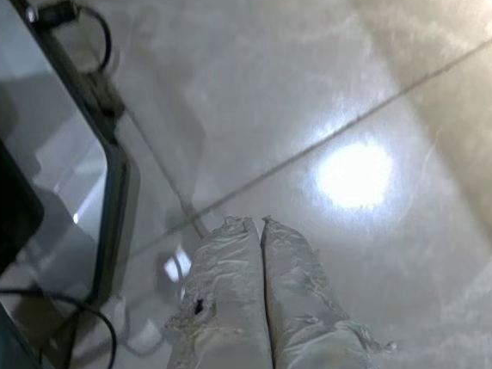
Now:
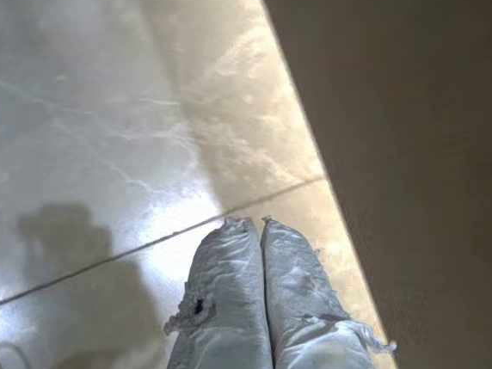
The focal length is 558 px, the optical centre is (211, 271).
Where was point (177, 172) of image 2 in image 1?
[353, 62]
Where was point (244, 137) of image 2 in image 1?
[414, 14]
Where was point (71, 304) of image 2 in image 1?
[275, 196]
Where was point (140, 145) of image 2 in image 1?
[317, 44]
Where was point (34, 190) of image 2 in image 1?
[231, 103]
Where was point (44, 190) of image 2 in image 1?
[239, 101]
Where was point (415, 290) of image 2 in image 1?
out of view
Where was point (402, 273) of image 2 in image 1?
out of view
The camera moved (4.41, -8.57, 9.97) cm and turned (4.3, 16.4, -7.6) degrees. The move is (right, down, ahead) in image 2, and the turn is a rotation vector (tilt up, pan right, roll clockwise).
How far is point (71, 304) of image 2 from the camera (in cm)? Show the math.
Same point in image 1: (275, 196)
Lens distortion: small
With the camera's turn undone = (275, 196) rotated by (-4.3, -16.4, 7.6) degrees = (121, 237)
Disparity in y = 237 − 304 = -67 px
Pixels from centre = 237 − 271 = -34 px
Depth = (focal length × move down − pixels from centre × move ahead) / disparity = (558 × (-8.57) − (-34) × 9.97) / (-67) = (-4782.06 − (-338.98)) / (-67) = -4443.08 / (-67) = 66.3 cm
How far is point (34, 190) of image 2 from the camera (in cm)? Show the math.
Same point in image 1: (231, 103)
Lens distortion: small
With the camera's turn undone = (231, 103) rotated by (-4.3, -16.4, 7.6) degrees = (90, 138)
Disparity in x = 90 − 34 = 56 px
Pixels from centre = 90 − 211 = -121 px
Depth = (focal length × move right − pixels from centre × move ahead) / disparity = (558 × 4.41 − (-121) × 9.97) / 56 = (2460.78 − (-1206.37)) / 56 = 3667.15 / 56 = 65.5 cm
